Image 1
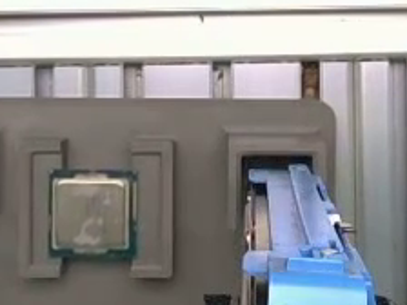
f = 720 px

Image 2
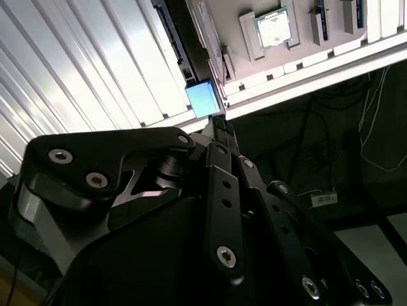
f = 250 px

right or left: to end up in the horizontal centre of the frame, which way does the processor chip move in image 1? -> Right.
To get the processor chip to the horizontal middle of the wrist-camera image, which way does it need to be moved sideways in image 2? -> Left.
